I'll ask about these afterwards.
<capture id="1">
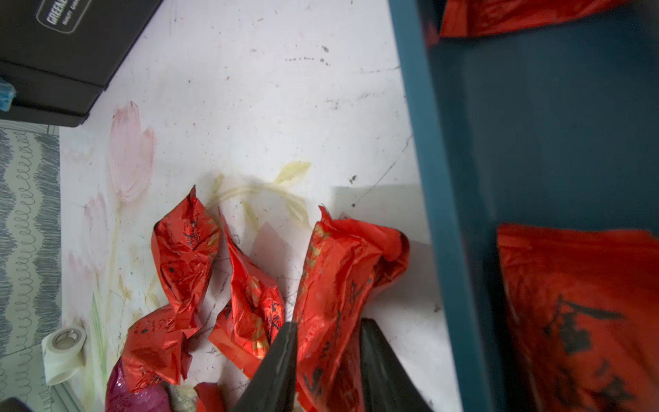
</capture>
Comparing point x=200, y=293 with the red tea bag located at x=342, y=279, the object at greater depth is point x=200, y=293.
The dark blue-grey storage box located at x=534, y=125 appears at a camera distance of 0.090 m.
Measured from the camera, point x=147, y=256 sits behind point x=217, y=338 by 0.075 m.
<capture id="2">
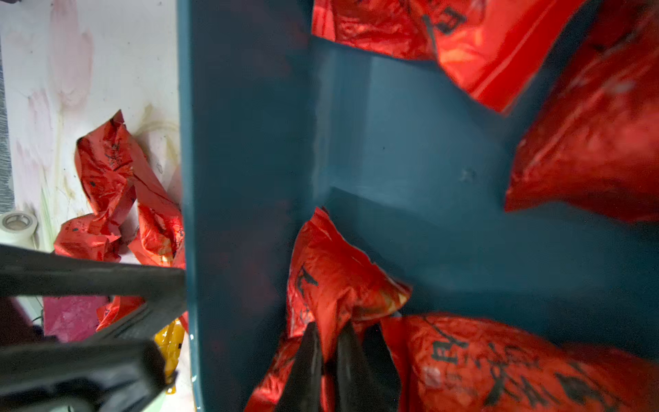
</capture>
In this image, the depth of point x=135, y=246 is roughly 0.194 m.
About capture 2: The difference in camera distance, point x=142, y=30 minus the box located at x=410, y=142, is 0.083 m.
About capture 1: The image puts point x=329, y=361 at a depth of 0.088 m.
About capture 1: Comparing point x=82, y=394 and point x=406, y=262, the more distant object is point x=82, y=394.
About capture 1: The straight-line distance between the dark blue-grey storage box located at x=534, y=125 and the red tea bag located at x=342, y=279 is 0.095 m.
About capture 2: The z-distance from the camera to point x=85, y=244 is 0.207 m.
